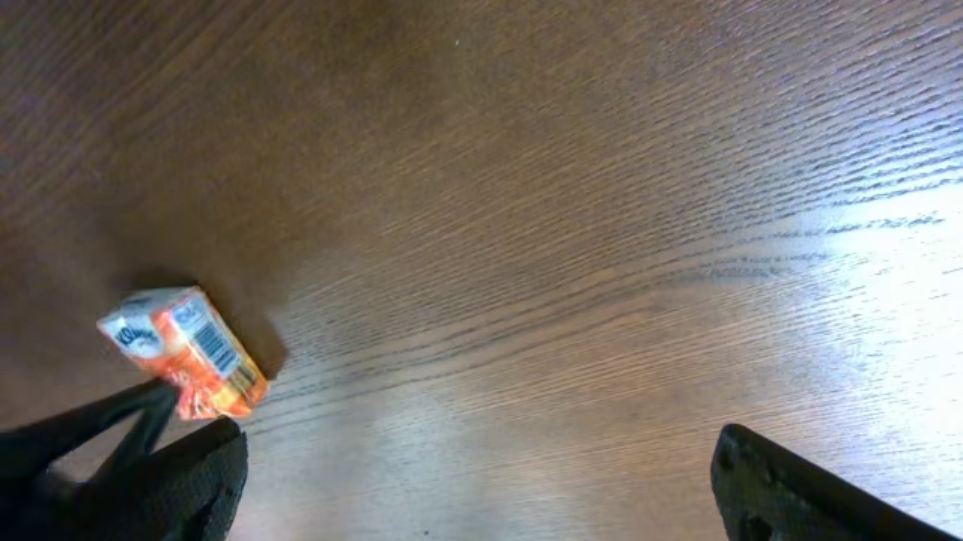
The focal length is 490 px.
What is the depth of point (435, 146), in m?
0.19
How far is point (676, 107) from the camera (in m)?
0.16
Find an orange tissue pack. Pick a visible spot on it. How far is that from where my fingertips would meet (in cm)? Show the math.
Where the fingertips would meet: pixel (476, 448), depth ≈ 9.5 cm
Orange tissue pack: pixel (166, 328), depth ≈ 23.8 cm
Forward = object depth − fingertip depth = 23.8 − 9.5 = 14.3 cm
Right of the fingertips ≈ -15.2 cm
Down from the fingertips ≈ -0.6 cm
Distance = √(forward² + right² + down²) = √(14.3² + (-15.2)² + (-0.6)²) = 20.9 cm
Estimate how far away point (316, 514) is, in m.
0.35
